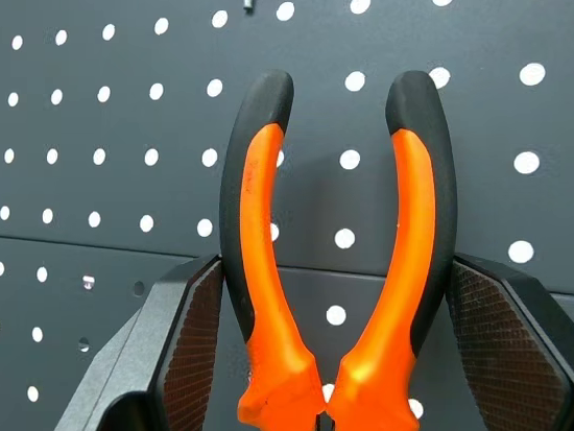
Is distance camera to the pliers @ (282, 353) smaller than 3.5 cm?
No.
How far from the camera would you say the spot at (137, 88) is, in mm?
162 mm.
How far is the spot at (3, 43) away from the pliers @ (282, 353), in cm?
20.5 cm.
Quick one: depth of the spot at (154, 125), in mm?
156 mm.
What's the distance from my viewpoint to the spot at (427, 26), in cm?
12.5 cm.
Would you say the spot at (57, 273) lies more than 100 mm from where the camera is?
Yes.
